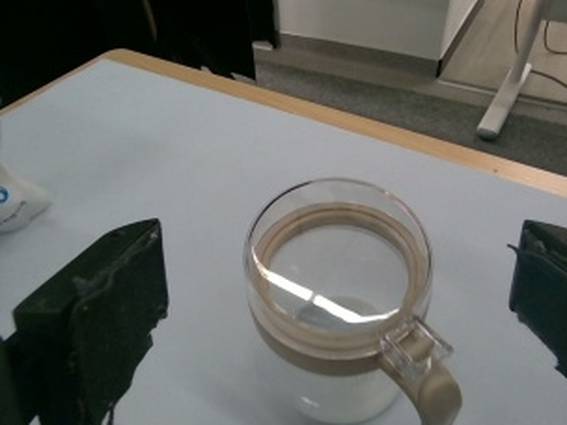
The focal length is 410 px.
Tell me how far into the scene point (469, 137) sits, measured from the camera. 1382 mm
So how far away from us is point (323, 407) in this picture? 224 mm
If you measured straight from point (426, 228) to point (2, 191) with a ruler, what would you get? 319 mm
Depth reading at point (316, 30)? 1725 mm
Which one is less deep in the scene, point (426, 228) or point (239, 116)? point (426, 228)
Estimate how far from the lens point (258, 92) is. 470 mm
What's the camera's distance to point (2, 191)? 314 mm
